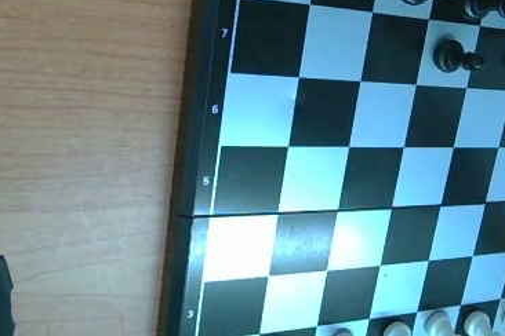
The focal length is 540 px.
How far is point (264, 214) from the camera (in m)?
0.245
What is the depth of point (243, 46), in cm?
22.1
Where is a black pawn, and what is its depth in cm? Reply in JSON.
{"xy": [450, 58], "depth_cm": 25.4}
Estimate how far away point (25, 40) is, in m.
0.205
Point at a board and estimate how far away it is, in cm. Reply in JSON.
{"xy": [362, 189], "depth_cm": 26.2}
